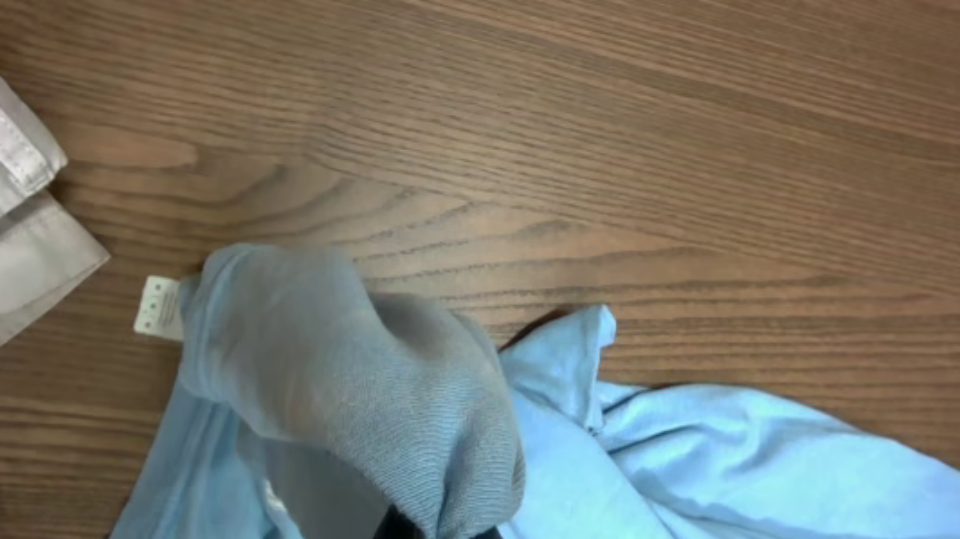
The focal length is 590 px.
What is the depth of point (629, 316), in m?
0.32
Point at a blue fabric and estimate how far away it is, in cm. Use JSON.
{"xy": [724, 521], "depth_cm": 33.3}
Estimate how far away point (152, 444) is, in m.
0.27
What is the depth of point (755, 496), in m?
0.33
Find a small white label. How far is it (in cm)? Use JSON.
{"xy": [157, 319], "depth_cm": 26.4}
